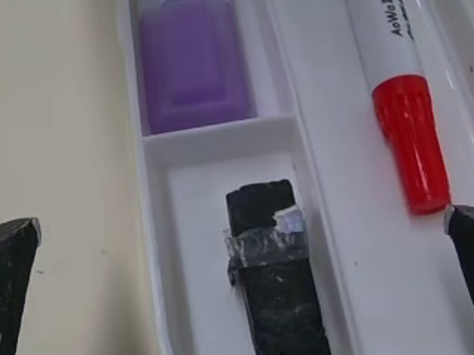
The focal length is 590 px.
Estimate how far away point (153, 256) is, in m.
0.138
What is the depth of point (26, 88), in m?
0.169
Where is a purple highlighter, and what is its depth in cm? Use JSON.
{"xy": [183, 2], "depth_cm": 15.6}
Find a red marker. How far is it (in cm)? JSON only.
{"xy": [375, 8], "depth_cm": 15.3}
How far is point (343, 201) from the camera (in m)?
0.144
